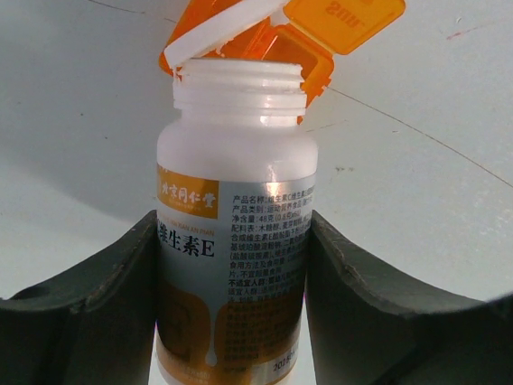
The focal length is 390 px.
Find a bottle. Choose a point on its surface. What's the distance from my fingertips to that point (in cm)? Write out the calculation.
Where the fingertips would meet: at (236, 218), depth: about 14.9 cm
Bottle: at (237, 154), depth: about 10.0 cm
Forward = object depth - fingertip depth = 10.0 - 14.9 = -4.9 cm
Right of the fingertips: about 0.1 cm
Down from the fingertips: about -2.3 cm
Distance = sqrt(forward^2 + right^2 + down^2) = sqrt((-4.9)^2 + 0.1^2 + (-2.3)^2) = 5.4 cm
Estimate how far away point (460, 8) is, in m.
0.153
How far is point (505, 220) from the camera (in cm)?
18.1
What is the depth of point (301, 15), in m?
0.125
